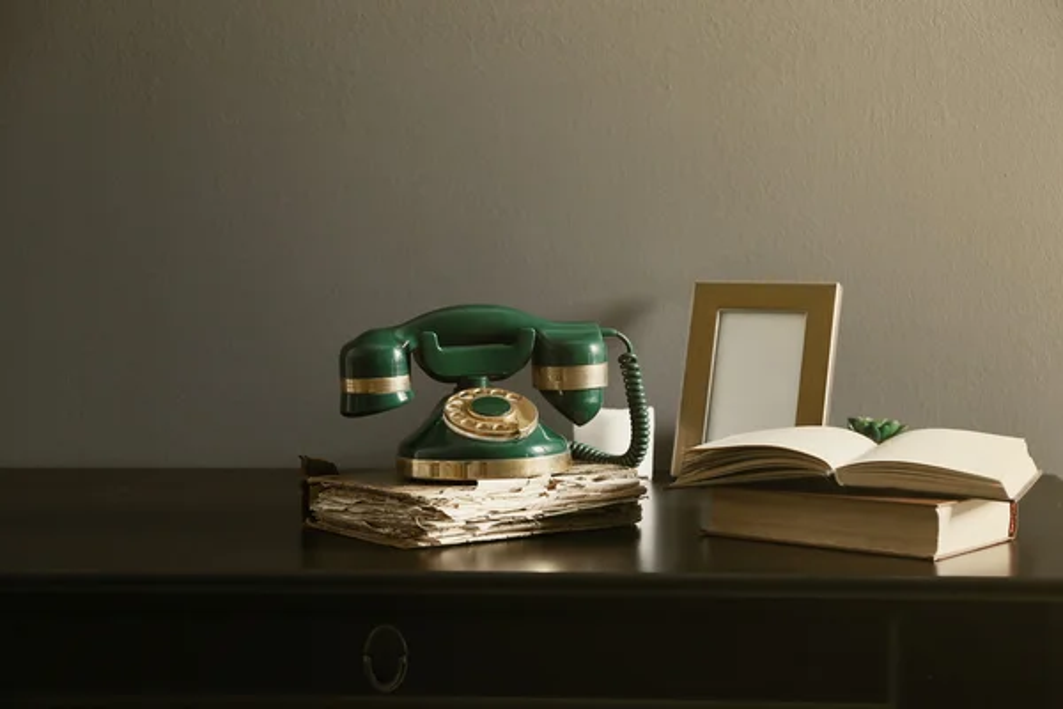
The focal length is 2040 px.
What's the depth of the open book near (869, 461) in this frame?
(a) 1.47 m
(b) 2.94 m
-> (a)
Among the closed book near (863, 522) and the open book near (869, 461), which one is larger lengthwise?
(a) the closed book
(b) the open book
-> (b)
Report the depth value at the green rotary telephone near (482, 405).
(a) 0.36 m
(b) 0.97 m
(c) 0.59 m
(d) 1.60 m
-> (d)
How big is the green rotary telephone near (482, 405) along its longest side?
(a) 0.17 m
(b) 0.12 m
(c) 0.24 m
(d) 0.09 m
-> (c)
